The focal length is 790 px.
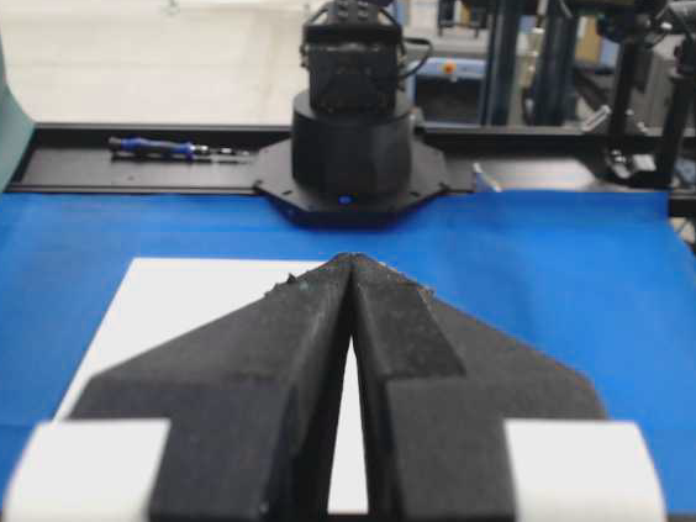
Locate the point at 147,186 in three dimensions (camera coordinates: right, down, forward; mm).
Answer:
(-207, -76, 807)

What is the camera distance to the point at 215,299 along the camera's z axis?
2.075 ft

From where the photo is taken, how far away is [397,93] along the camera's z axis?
767 millimetres

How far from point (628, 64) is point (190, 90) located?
7.409 feet

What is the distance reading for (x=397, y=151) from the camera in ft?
2.491

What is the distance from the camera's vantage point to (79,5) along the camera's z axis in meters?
3.906

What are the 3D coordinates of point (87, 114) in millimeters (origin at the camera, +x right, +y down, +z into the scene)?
(-902, -508, 2702)

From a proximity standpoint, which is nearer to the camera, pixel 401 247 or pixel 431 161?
pixel 401 247

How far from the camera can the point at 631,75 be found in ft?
2.945

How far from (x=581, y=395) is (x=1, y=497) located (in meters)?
0.068

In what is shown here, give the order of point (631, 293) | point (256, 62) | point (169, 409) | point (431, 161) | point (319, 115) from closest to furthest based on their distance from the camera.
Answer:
1. point (169, 409)
2. point (631, 293)
3. point (319, 115)
4. point (431, 161)
5. point (256, 62)

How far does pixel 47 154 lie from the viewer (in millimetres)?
888

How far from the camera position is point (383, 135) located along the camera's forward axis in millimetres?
736

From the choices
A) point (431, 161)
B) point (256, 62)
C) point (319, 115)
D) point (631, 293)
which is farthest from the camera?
point (256, 62)

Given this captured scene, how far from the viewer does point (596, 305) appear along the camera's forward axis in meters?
0.126

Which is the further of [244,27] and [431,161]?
[244,27]

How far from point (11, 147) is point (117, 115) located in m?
1.934

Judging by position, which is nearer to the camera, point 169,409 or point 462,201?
point 169,409

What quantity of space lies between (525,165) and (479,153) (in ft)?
0.181

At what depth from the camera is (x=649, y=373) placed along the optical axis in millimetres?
99

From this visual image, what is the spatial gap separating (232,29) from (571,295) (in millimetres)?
3696

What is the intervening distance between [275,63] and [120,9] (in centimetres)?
116.9

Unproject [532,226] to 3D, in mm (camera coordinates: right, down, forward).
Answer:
(176, -33, 749)
